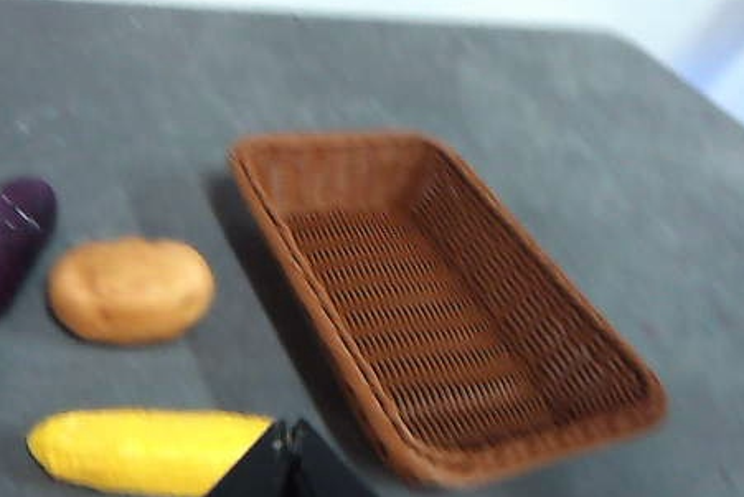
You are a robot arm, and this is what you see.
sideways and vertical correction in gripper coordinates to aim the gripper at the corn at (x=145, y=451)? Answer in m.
0.069 m left, 0.126 m down.

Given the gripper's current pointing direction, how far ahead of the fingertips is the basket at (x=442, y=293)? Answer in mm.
400 mm.

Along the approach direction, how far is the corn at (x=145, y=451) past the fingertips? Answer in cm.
19.7 cm.

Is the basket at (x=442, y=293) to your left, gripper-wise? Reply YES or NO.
NO.

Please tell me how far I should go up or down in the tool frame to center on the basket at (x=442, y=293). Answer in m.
0.120 m down.

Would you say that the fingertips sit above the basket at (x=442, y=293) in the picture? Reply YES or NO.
NO.

